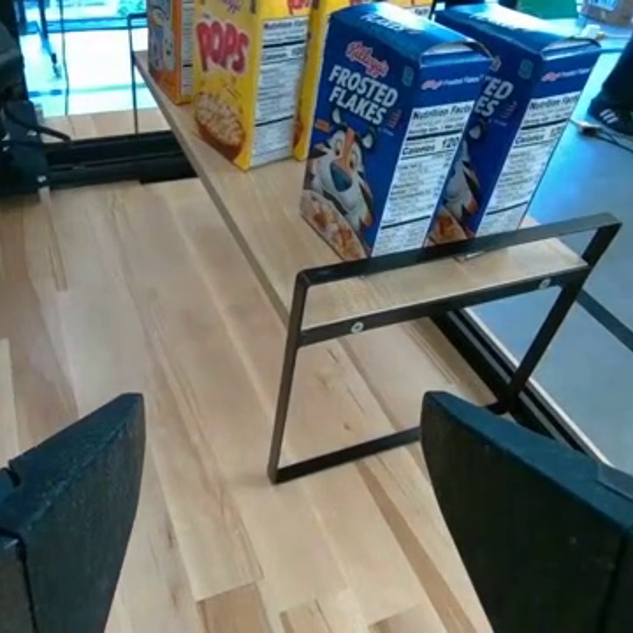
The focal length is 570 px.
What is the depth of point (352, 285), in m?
0.320
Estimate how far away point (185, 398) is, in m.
0.443
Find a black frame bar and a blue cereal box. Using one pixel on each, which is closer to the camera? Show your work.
Black frame bar: pixel (519, 401), depth ~ 44.2 cm
Blue cereal box: pixel (407, 67), depth ~ 25.1 cm
Depths: 25.1 < 44.2
Closer: blue cereal box
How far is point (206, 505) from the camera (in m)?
0.379
